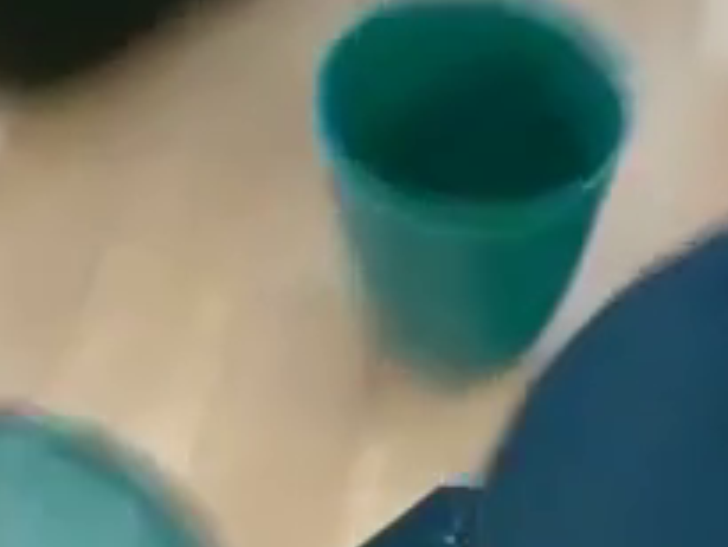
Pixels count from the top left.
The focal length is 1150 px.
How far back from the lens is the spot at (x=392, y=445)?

0.350m

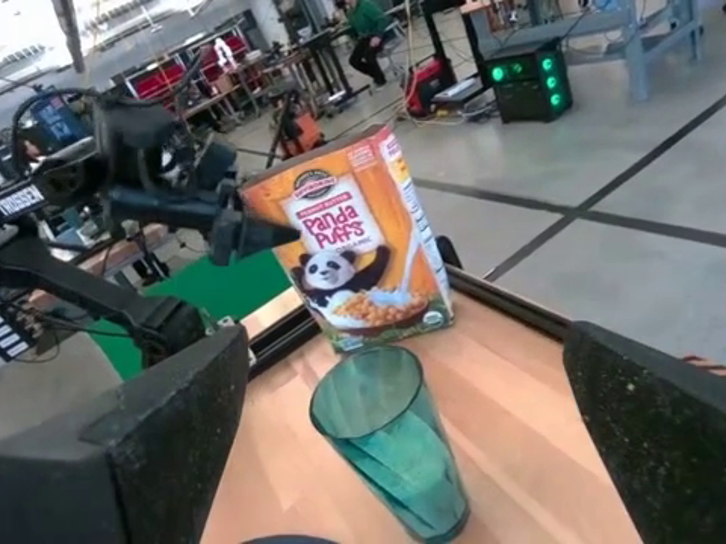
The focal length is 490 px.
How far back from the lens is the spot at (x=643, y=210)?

2.148m

